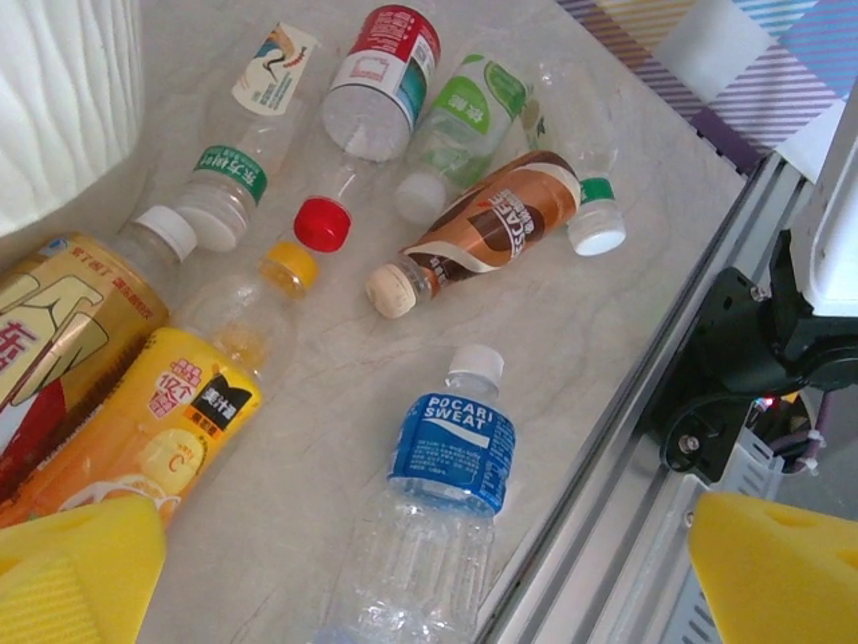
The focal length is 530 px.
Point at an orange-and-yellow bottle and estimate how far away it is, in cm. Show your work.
Pixel: (185, 396)
Opposite edges: (130, 368), (221, 449)
Span in the image = sqrt((221 - 130)^2 + (449 - 368)^2) = 122 px
Real span ≈ 5.4 cm
Distance = focal length * real span / span in the image = 530 * 5.4 / 122 = 23.5 cm
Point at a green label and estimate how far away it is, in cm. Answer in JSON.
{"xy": [221, 160], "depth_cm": 29.3}
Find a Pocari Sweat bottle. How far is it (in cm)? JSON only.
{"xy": [409, 586], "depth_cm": 25.8}
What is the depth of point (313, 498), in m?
0.29
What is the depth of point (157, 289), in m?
0.28
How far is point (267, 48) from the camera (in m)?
0.32
